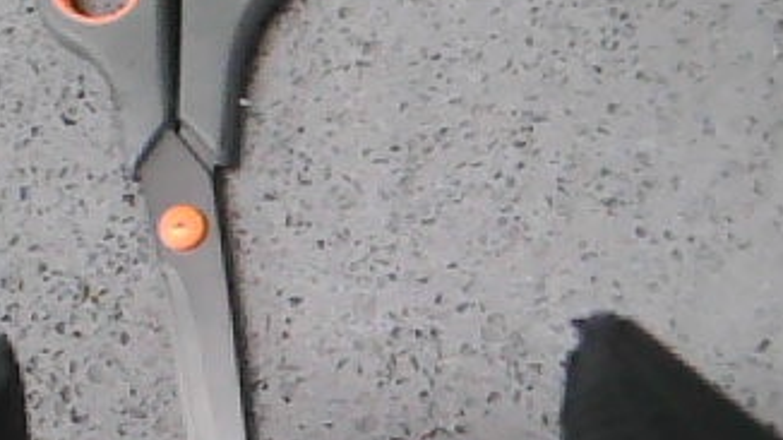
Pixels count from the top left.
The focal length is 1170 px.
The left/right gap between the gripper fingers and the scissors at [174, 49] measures 2.8 centimetres left.
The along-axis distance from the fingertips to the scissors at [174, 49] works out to 16.0 centimetres.
